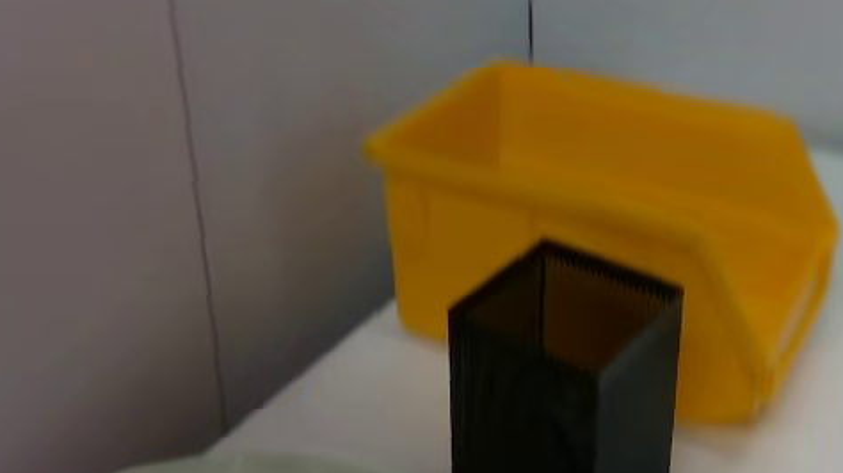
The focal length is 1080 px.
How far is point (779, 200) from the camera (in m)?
0.59
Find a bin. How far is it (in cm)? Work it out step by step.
Location: (696, 192)
Opposite edges: (387, 195), (825, 287)
Apparent size = √((825 − 387)² + (287 − 195)²) = 448 px
True size ≈ 23.8 cm
Depth = focal length × true size ÷ apparent size = 1080 × 23.8 ÷ 448 = 57.4 cm
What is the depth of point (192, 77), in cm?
51.8
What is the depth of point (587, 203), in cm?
49.0
